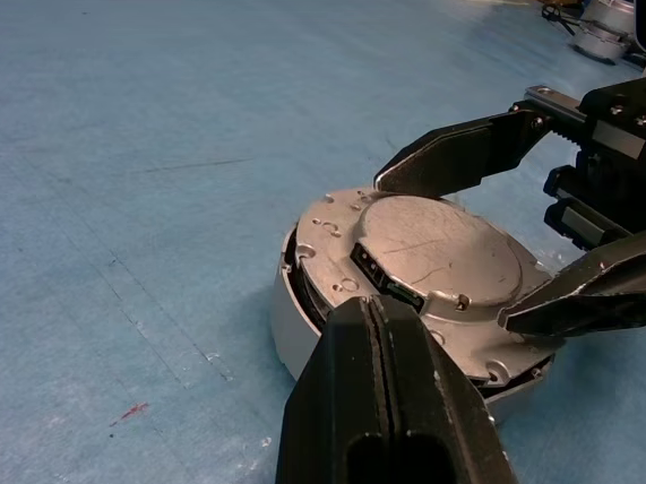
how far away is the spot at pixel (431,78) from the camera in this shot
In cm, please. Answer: Its depth is about 40.4 centimetres.
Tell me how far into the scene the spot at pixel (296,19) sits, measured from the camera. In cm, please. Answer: 41.2 centimetres or so.
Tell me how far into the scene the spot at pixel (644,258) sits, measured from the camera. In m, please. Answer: Around 0.112 metres.
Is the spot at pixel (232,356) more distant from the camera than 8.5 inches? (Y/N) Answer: N
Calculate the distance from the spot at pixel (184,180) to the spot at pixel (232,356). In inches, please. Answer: Just about 3.5 inches.
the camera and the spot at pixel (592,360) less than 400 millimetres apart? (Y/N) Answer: Y
